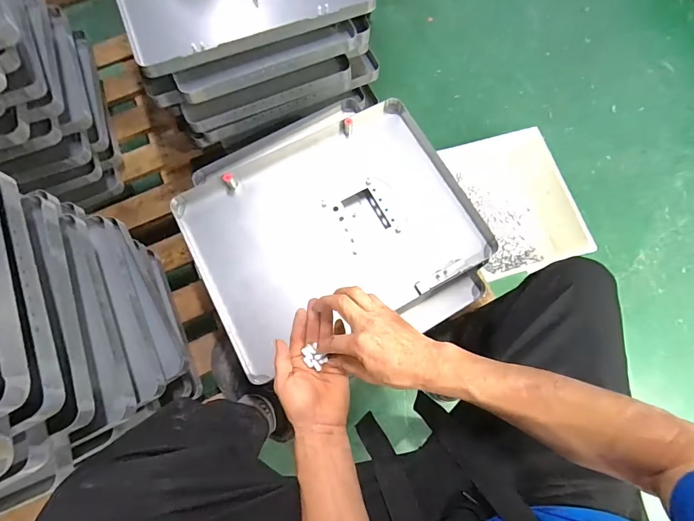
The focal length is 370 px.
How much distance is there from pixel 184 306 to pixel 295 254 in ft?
1.15

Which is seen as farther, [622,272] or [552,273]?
[622,272]

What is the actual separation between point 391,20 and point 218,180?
0.94 m

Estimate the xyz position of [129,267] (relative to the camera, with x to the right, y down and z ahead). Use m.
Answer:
(-0.398, 0.014, 0.681)

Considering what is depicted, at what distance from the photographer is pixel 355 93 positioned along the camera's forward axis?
890 mm

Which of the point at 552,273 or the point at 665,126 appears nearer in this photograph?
the point at 552,273

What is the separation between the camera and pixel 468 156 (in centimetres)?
101.5

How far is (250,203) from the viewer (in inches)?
26.53

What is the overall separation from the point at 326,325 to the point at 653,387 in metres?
0.96

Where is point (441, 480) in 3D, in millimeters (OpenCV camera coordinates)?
(107, 248, 420)

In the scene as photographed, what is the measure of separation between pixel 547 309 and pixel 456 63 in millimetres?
985

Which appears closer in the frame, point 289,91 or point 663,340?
point 289,91

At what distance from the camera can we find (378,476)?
429 millimetres

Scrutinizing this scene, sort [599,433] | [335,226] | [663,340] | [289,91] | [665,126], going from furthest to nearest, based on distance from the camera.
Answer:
[665,126], [663,340], [289,91], [335,226], [599,433]

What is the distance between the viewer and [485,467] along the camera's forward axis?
0.41m

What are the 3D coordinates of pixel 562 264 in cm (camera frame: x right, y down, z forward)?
(30.4, 0.5, 52.7)

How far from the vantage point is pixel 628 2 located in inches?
49.38

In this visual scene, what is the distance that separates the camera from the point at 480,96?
1.15 meters

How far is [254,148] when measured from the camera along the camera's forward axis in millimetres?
724

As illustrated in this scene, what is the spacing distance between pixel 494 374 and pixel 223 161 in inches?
23.73

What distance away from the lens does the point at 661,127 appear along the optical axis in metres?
1.10

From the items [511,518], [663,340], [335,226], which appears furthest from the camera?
[663,340]

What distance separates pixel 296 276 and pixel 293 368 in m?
0.22
